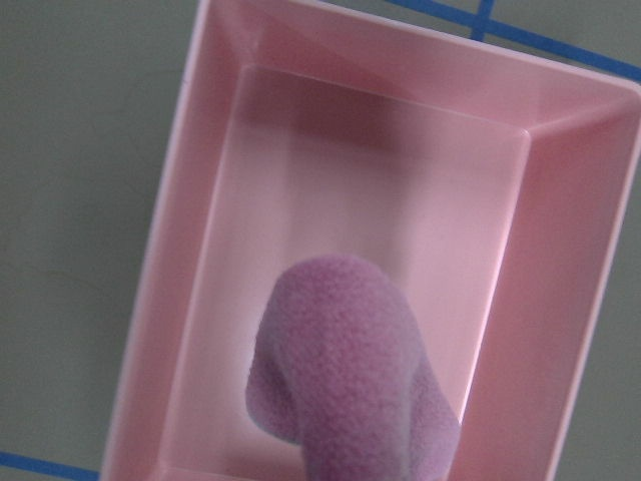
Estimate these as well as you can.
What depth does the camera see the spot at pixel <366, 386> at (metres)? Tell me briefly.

The depth of the spot at pixel <366, 386> is 0.117 metres.

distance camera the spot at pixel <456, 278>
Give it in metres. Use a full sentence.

The spot at pixel <456, 278> is at a depth of 0.350 metres.

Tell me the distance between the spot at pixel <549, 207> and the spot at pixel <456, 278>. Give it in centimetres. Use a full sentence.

The spot at pixel <549, 207> and the spot at pixel <456, 278> sit about 8.2 centimetres from each other.

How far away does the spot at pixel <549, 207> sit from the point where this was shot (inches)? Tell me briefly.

The depth of the spot at pixel <549, 207> is 12.3 inches.

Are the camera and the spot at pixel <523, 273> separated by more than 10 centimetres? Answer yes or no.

Yes

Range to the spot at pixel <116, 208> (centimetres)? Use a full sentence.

Along the camera's viewing axis, the spot at pixel <116, 208> is 32.7 centimetres out.

